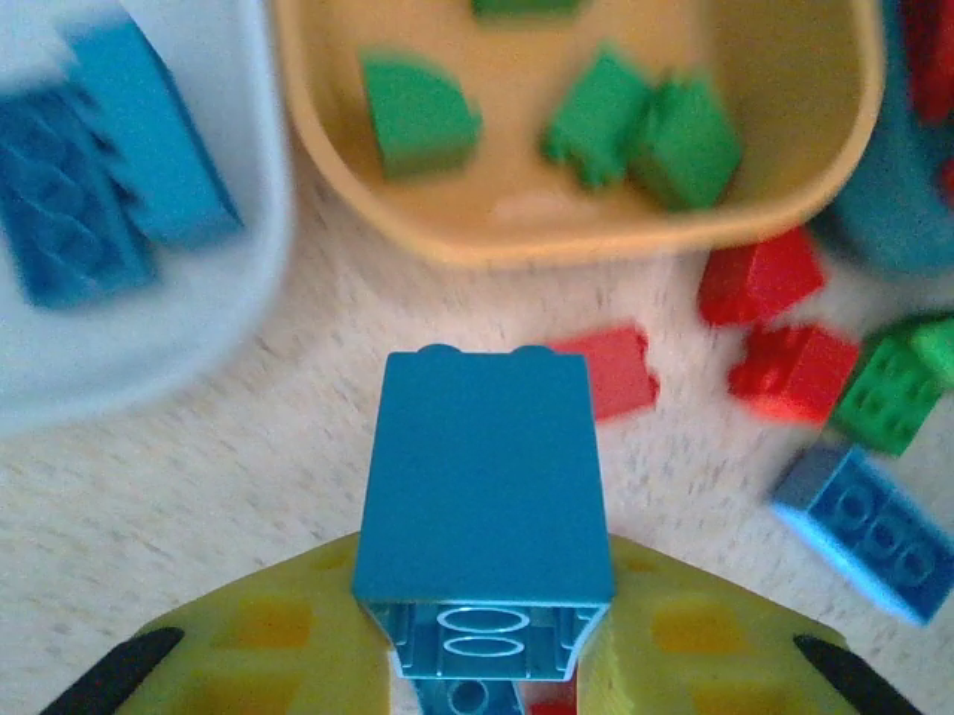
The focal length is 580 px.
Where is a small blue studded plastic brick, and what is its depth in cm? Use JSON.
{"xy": [78, 253], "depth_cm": 16.6}
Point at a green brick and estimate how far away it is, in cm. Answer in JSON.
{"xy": [425, 122], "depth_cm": 17.4}
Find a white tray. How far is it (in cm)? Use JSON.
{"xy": [124, 350], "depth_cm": 18.8}
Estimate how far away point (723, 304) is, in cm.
20.6
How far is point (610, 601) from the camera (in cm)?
7.0
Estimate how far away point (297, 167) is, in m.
0.200
